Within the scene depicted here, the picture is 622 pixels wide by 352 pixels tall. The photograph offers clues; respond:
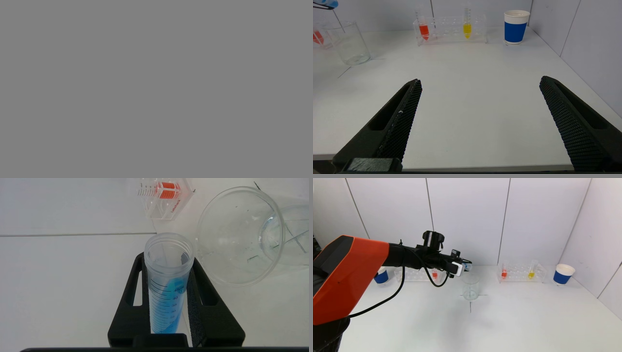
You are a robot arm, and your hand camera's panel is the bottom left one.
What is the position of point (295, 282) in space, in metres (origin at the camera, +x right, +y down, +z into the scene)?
(0.170, 0.022, 0.183)

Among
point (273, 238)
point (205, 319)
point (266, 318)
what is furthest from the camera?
point (266, 318)

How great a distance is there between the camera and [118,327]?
0.069m

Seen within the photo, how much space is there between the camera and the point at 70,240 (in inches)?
14.38

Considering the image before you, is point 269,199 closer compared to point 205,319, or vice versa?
point 205,319

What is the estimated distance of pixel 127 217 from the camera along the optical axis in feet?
1.479

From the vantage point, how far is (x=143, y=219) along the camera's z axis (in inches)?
18.51

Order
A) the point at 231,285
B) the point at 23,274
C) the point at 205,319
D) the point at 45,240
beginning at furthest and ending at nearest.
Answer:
the point at 45,240, the point at 23,274, the point at 231,285, the point at 205,319

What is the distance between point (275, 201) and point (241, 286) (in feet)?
0.416

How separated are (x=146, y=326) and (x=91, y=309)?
284 millimetres

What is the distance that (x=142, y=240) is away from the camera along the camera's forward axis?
1.435 feet

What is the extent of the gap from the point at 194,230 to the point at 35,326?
353 millimetres

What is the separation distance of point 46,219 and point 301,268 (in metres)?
0.474

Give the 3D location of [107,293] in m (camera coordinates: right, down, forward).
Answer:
(-0.100, 0.064, 0.342)

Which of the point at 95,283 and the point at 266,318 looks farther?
the point at 95,283

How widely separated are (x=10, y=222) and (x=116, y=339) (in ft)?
1.367

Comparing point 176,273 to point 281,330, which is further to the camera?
point 281,330

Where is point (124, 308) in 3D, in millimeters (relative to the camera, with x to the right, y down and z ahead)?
(-14, 23, 79)

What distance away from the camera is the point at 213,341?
63 mm

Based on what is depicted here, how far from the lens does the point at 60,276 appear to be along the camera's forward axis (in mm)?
324

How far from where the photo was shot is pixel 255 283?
0.744 feet

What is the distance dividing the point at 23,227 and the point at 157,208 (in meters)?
0.300

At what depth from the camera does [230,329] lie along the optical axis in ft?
0.214
